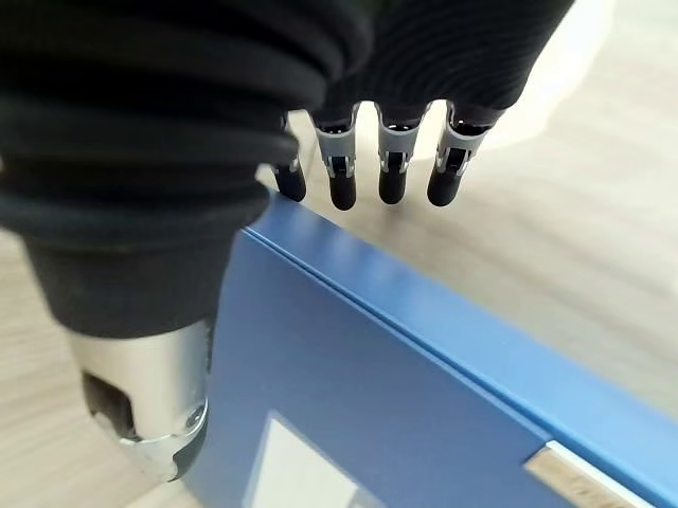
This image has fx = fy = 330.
depth gap pixel (x=438, y=78) vs pixel (x=211, y=216) - 0.032 m
pixel (x=309, y=228) observed depth - 0.145 m
pixel (x=639, y=308) to pixel (x=309, y=228) straight line - 0.194 m
distance from pixel (x=411, y=425) to pixel (x=211, y=216) - 0.084 m
